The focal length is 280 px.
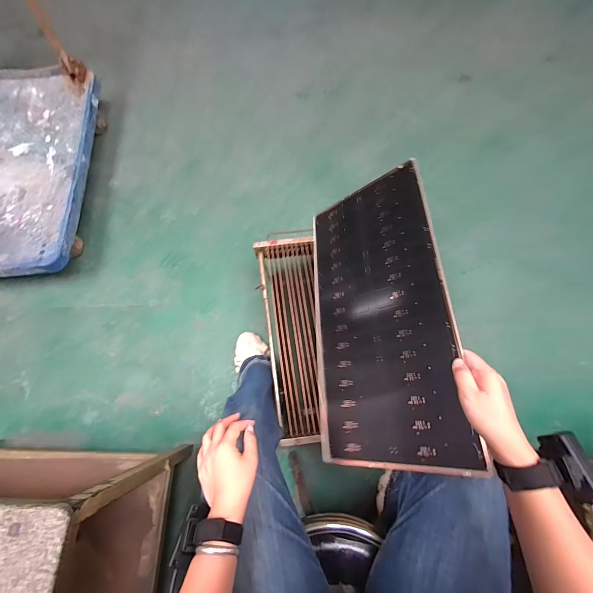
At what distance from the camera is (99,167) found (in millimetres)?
1204

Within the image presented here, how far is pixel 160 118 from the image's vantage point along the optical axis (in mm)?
1309

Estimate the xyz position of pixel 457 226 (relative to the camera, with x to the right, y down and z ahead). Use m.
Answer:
(0.665, -0.289, 1.179)

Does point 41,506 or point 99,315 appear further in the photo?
point 99,315

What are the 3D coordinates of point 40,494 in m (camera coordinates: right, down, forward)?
(-0.609, 0.471, 0.677)

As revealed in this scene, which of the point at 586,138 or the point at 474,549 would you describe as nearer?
the point at 474,549

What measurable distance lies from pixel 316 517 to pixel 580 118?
5.807 ft

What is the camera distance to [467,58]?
58.03 inches

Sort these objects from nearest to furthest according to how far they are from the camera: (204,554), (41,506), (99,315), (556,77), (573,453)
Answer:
(573,453) → (204,554) → (41,506) → (99,315) → (556,77)

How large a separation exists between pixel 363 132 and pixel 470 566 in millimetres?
1371

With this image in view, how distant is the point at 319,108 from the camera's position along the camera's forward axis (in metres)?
1.292

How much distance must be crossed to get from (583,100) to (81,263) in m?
2.182

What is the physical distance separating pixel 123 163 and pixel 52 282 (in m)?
0.580

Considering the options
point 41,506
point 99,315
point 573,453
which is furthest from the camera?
point 99,315

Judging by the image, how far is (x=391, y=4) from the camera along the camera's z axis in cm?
162.1

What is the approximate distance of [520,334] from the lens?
41.49 inches

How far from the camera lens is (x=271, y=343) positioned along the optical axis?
78.9 cm

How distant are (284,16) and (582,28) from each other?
153.2cm

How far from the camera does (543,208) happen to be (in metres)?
1.103

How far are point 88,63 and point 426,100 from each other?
5.509 ft

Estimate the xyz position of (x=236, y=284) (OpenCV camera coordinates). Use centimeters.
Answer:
(-22.0, -4.3, 105.3)

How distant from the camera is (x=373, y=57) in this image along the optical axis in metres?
1.563
